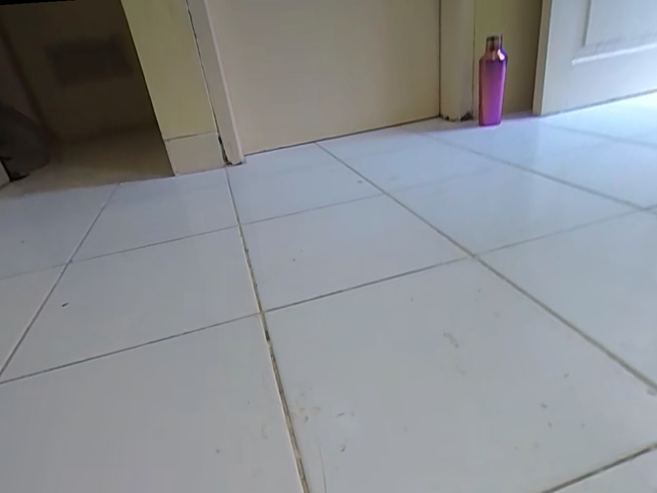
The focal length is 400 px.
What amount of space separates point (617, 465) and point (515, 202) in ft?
2.58

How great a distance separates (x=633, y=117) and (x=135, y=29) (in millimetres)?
1451

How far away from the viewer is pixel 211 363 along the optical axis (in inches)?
19.13

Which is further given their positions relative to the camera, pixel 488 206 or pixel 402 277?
pixel 488 206

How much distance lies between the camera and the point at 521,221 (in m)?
1.01

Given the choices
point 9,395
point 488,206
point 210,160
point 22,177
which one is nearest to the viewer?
point 9,395

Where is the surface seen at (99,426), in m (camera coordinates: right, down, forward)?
(-0.280, 0.220, 0.492)

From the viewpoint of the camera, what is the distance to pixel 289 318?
49.8 centimetres

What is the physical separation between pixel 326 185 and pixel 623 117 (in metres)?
0.91

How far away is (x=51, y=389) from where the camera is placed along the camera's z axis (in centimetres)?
47.2

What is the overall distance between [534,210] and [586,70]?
514mm

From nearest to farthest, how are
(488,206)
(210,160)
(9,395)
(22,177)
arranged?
(9,395) → (488,206) → (210,160) → (22,177)

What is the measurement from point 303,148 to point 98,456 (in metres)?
0.98

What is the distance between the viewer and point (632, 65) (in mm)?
1169

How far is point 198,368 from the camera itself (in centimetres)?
48.8

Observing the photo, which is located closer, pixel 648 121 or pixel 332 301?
pixel 332 301

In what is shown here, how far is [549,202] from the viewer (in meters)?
0.92

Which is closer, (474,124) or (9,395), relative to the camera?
(9,395)

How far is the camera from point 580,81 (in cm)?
115.8

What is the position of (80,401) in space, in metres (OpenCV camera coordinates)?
(-0.298, 0.186, 0.483)

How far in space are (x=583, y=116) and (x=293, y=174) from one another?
87.4 centimetres

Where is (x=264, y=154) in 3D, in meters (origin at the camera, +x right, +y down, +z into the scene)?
(-0.189, -0.275, 1.195)

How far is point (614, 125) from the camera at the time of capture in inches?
46.93
